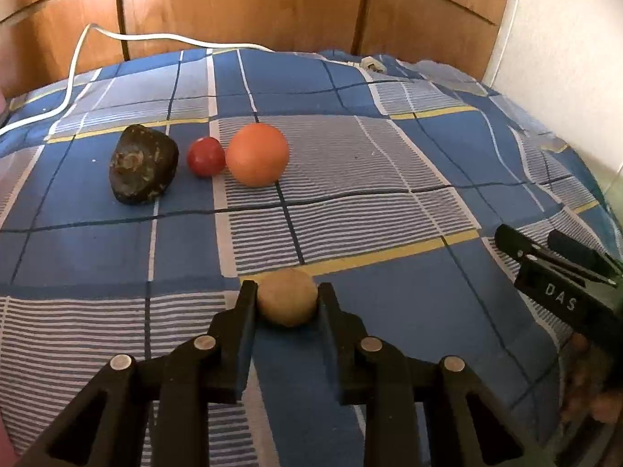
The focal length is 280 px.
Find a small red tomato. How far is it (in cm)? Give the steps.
Position in the image: (206, 157)
Edges: (188, 166), (223, 149)
Apparent size = √((223 - 188)² + (166 - 149)²) = 39 px
Actual size ≈ 2.4 cm
Distance = focal length × actual size / apparent size = 280 × 2.4 / 39 = 17.2 cm
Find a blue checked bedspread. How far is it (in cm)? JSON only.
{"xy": [377, 183], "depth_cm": 18.6}
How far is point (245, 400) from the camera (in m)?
0.088
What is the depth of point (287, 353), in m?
0.104
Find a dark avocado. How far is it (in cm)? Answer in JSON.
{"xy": [142, 164], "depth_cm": 14.3}
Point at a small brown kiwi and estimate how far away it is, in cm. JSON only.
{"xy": [287, 297], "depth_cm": 10.4}
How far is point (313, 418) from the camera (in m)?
0.085
